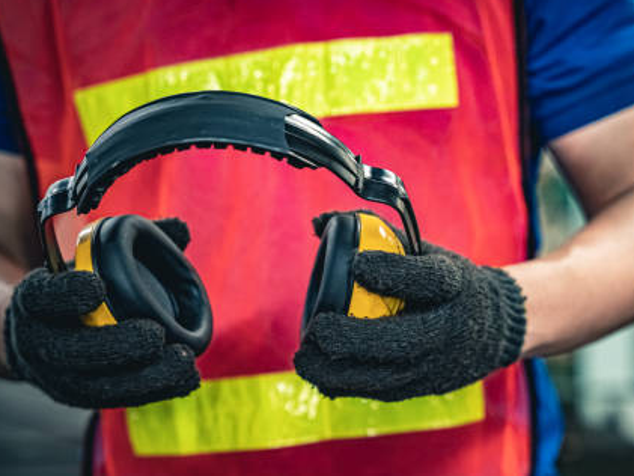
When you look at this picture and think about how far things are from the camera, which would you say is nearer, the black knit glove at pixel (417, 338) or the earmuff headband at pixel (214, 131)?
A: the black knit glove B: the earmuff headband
B
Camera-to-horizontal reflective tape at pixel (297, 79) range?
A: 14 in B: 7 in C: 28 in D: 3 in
C
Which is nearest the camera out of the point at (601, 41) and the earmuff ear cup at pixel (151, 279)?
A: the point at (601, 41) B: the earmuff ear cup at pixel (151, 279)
B
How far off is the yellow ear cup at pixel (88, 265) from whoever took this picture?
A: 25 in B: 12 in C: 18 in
A
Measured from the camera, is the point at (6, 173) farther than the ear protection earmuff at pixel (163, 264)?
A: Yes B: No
A
